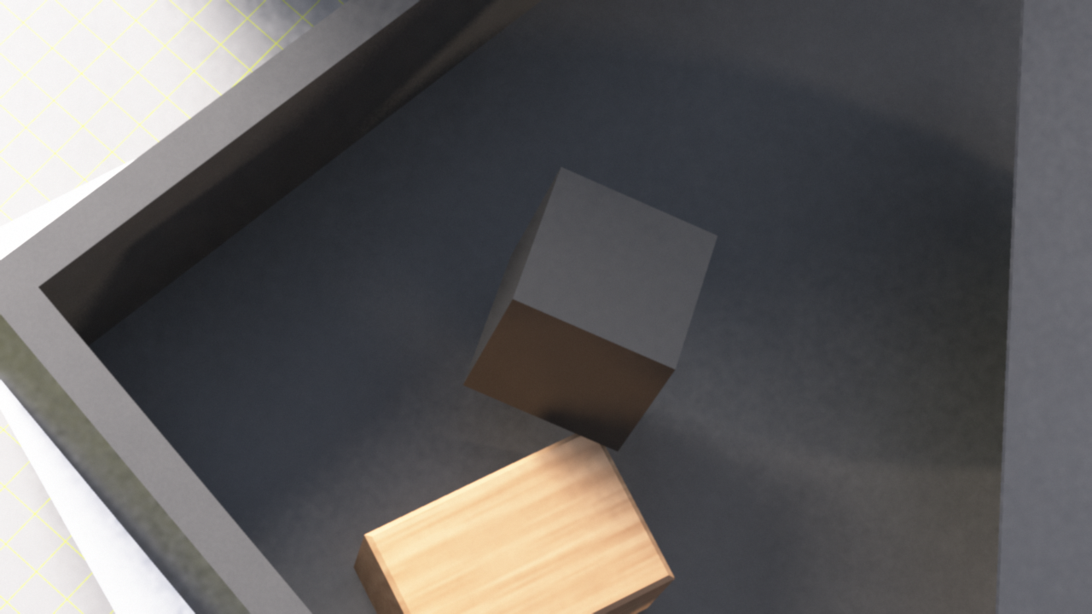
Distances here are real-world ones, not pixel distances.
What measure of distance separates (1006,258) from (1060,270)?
3.89 inches

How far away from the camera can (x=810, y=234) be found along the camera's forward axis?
0.689 m

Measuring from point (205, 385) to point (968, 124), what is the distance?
204mm

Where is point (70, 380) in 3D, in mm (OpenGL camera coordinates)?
(-100, -15, -581)

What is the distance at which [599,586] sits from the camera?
61.6 cm

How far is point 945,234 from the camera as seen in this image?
0.694 meters

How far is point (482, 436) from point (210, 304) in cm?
7.3

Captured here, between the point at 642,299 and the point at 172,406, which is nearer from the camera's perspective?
the point at 642,299

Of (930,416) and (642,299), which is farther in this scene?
(930,416)

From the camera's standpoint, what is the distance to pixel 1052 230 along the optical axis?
1.958 feet

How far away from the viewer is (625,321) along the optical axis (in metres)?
0.597

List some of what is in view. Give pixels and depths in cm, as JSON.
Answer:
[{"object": "block", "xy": [521, 544], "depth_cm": 61.6}]

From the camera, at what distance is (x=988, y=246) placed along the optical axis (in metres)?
0.695

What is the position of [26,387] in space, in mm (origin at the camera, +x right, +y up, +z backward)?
(-117, -18, -626)

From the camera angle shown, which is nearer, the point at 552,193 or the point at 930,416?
the point at 552,193

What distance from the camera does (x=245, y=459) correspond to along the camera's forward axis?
65.5cm

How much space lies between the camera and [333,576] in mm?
650

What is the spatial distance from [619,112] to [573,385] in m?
0.106
